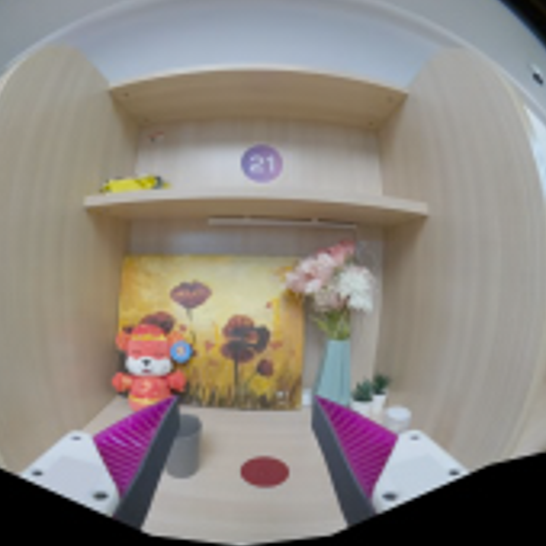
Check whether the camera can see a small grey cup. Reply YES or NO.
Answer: YES.
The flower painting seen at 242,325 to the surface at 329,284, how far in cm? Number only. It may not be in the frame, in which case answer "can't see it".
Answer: 24.3
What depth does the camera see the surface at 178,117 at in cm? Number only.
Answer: 71.6
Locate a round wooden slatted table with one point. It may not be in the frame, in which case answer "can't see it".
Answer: can't see it
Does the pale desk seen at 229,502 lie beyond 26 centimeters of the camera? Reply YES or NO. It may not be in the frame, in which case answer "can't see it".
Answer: YES.
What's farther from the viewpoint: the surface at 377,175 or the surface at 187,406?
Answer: surface at 377,175
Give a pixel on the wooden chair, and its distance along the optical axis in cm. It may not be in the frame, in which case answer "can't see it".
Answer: can't see it
